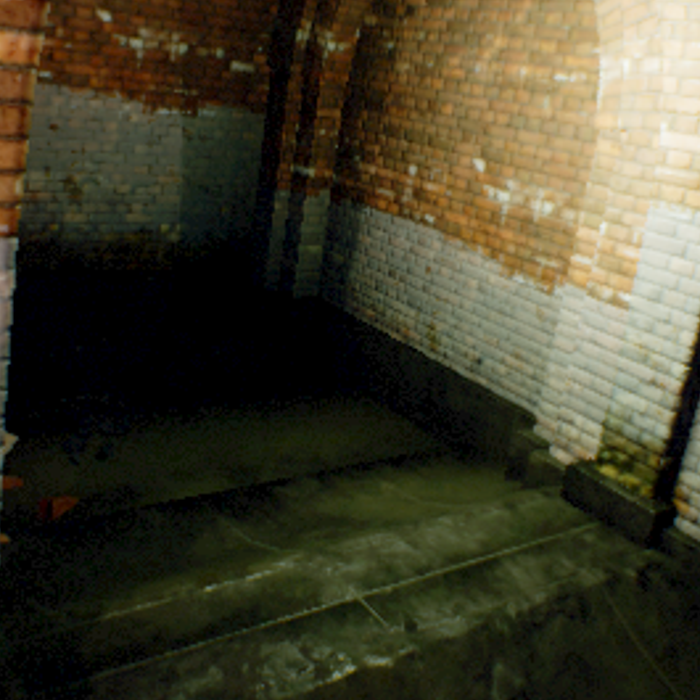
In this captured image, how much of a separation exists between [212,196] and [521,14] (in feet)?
11.5

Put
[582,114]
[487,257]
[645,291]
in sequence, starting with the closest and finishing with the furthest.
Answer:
[645,291] < [582,114] < [487,257]

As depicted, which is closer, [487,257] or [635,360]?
[635,360]

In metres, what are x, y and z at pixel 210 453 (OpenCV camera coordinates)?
(-1.04, 0.74, 6.24)

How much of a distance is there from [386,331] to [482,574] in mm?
3518

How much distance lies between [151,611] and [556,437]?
295 cm

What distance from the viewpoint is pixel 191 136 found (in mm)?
7831

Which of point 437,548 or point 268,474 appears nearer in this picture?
point 437,548

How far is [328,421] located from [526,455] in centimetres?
184

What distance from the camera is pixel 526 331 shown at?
630cm

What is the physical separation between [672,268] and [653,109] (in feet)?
3.00

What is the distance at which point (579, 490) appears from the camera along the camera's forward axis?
520cm

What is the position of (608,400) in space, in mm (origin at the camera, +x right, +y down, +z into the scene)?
(1529, 284, 5097)

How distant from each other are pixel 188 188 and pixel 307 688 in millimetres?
5597

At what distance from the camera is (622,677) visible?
4.13 metres

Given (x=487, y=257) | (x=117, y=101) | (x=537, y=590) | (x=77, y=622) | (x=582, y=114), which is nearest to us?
(x=77, y=622)

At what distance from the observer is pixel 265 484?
566 centimetres

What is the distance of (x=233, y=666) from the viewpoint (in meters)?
3.48

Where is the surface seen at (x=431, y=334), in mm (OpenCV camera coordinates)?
(677, -152, 7148)

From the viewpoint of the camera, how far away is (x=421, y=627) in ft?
12.8

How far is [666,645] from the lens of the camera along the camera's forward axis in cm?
439

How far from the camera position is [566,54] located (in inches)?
227
